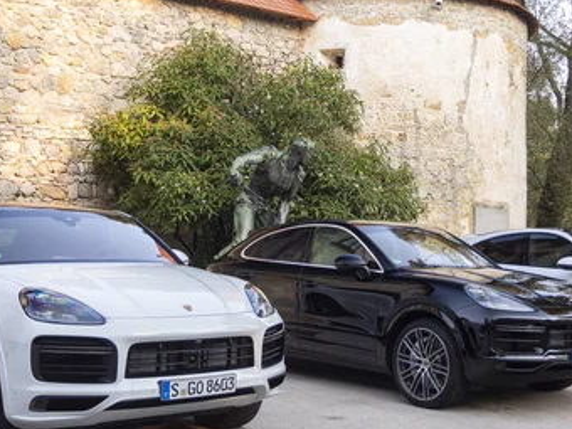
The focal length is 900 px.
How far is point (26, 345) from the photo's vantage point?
4.92 m

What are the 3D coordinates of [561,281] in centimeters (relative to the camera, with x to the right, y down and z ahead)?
(248, 61, 800)

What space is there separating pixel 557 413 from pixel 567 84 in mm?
22546

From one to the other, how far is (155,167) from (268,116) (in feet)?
7.38

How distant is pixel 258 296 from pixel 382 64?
1368 centimetres

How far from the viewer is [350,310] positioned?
7.96 m

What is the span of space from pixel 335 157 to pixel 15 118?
545 centimetres

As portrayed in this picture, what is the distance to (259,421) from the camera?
6635 millimetres

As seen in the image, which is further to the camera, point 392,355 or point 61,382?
point 392,355

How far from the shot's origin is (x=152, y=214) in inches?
581

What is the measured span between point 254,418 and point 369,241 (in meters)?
2.25

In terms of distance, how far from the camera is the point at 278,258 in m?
8.97

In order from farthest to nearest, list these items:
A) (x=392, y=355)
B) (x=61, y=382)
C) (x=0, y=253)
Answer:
(x=392, y=355)
(x=0, y=253)
(x=61, y=382)

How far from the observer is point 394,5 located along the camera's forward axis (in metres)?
19.0

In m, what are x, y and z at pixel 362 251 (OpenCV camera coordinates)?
(0.70, 0.34, 8.22)

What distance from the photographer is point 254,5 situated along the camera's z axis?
18094 millimetres

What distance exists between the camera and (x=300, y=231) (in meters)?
8.93

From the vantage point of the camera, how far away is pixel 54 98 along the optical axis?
1571cm

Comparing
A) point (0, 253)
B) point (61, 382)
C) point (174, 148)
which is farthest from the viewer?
point (174, 148)

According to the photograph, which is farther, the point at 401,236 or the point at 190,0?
the point at 190,0

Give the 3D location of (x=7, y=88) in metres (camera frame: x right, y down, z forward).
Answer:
(-4.67, -2.12, 15.19)

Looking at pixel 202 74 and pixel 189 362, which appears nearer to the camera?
pixel 189 362

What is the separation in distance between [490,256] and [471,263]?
7.93 feet
